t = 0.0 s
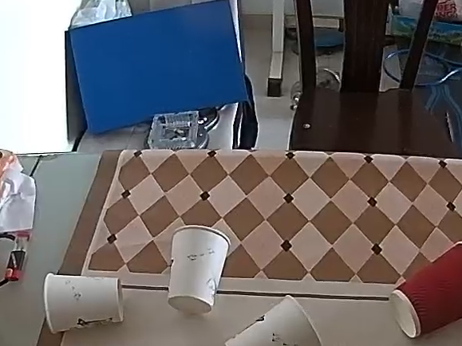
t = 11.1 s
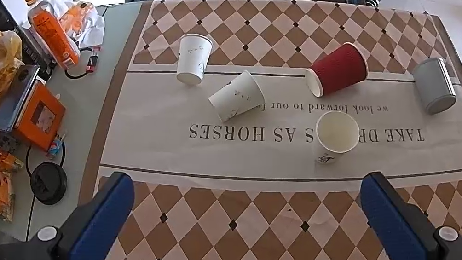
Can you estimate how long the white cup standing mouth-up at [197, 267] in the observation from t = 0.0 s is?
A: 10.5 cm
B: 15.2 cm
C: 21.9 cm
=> A
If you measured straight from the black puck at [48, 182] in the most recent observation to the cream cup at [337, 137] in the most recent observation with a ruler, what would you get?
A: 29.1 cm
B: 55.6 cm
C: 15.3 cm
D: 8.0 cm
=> B
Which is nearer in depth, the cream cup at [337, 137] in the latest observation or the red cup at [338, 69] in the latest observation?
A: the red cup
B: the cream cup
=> B
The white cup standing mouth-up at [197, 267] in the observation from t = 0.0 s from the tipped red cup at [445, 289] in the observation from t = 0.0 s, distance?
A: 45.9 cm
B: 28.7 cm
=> B
